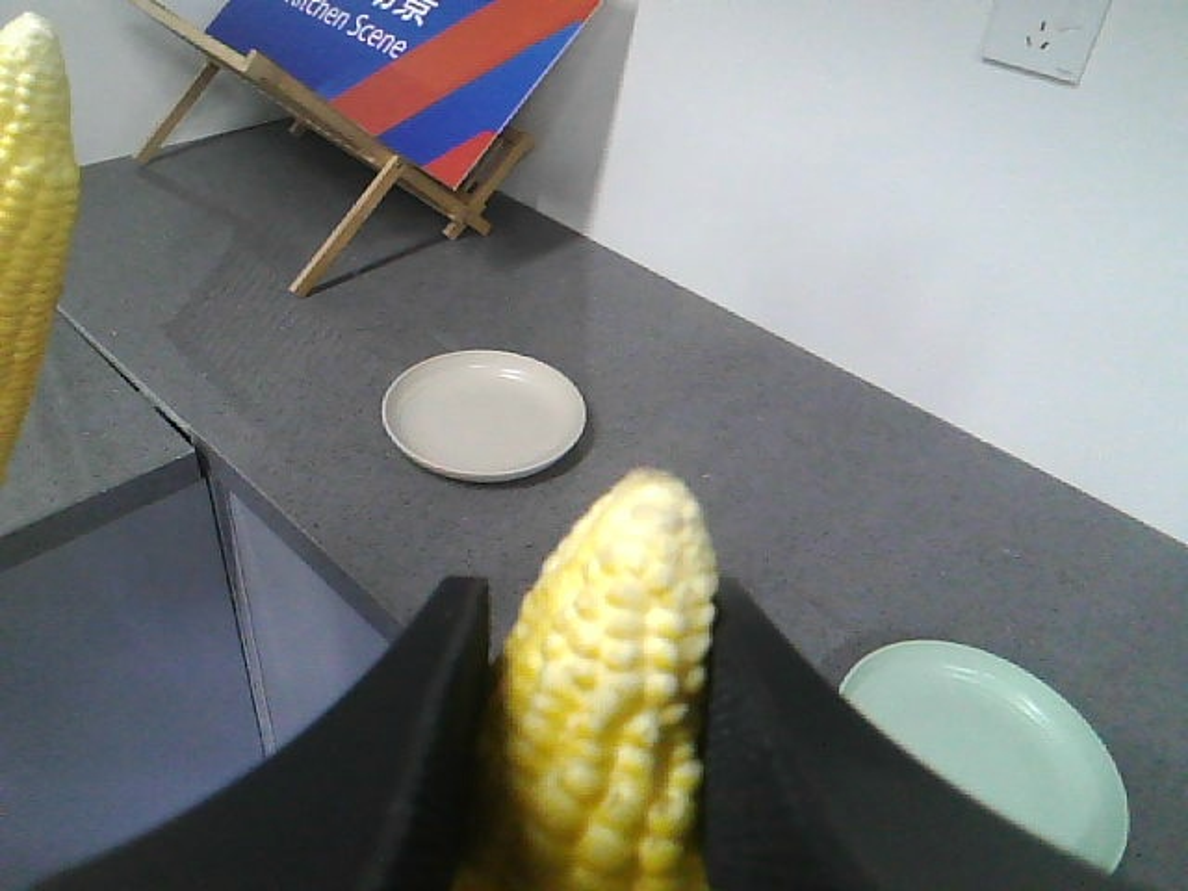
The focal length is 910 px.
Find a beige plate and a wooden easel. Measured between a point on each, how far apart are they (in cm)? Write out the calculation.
Beige plate: pixel (485, 414), depth ≈ 87.7 cm
Wooden easel: pixel (374, 153), depth ≈ 101.4 cm
Gap in the image plane ≈ 32.2 cm
Depth gap = 101.4 − 87.7 = 13.7 cm
Distance = √(gap in the image plane² + depth gap²) = √(32.2² + 13.7²) = 35.0 cm
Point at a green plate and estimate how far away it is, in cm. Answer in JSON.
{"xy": [984, 752], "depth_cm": 62.6}
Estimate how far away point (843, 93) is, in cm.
90.3
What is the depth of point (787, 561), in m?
0.759
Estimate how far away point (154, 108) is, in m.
1.250
